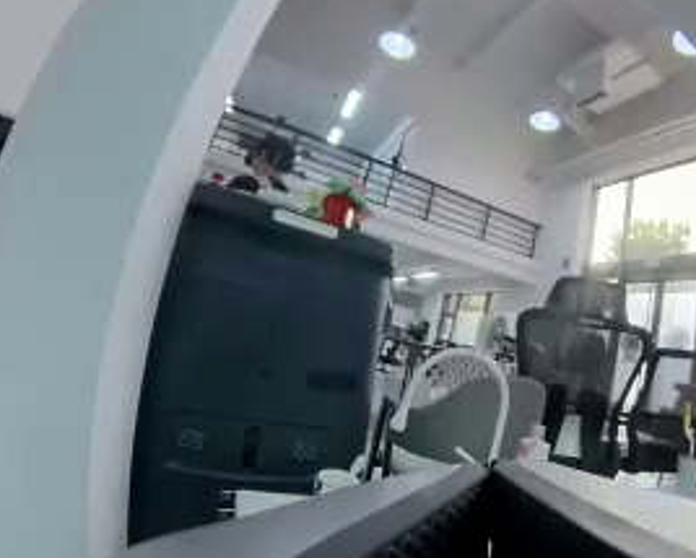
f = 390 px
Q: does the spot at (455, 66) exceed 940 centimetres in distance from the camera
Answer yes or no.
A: no
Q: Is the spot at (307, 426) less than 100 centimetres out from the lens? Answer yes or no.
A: yes
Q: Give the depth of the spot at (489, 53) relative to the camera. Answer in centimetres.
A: 522.1
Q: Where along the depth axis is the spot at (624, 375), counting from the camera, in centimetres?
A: 118.3
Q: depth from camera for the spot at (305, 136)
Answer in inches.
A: 250.6
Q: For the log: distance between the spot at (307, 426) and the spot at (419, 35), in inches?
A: 247.2
